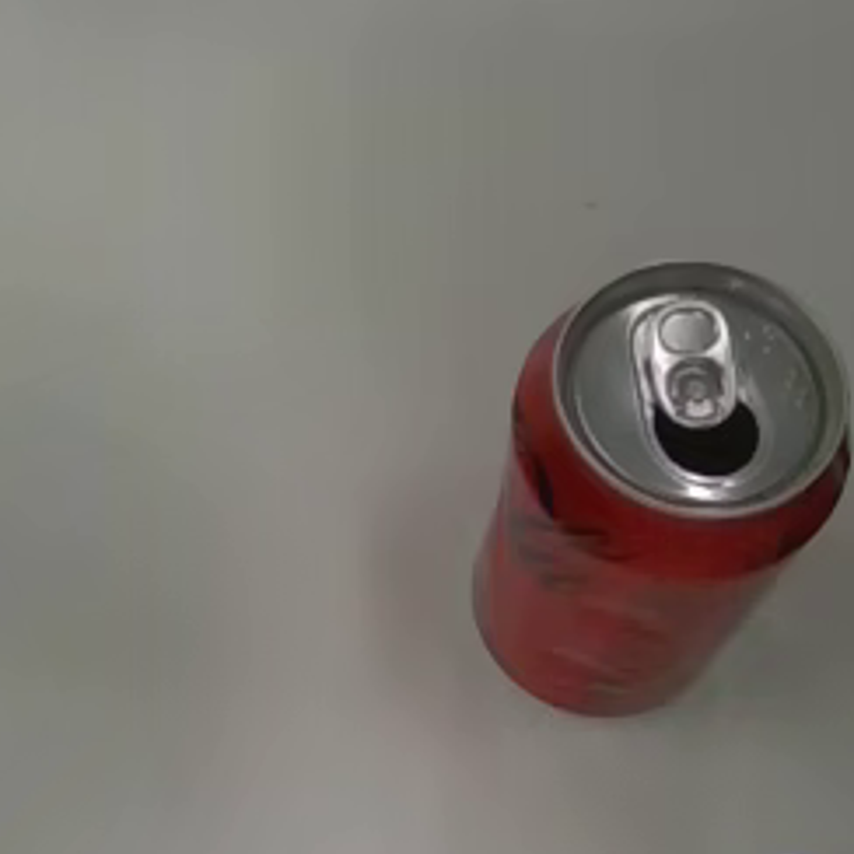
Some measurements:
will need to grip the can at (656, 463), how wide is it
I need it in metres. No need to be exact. About 0.06 m
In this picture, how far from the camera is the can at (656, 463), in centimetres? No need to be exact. About 25 cm
